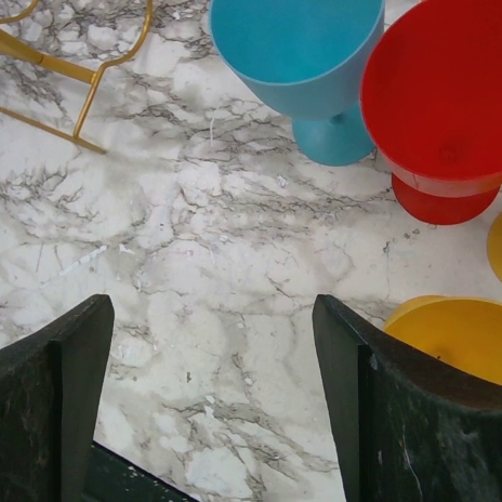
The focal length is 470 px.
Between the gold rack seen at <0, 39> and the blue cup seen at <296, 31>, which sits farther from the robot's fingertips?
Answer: gold rack
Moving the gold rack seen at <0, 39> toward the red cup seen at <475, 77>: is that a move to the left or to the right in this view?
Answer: right
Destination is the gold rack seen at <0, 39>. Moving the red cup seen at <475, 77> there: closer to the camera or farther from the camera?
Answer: farther
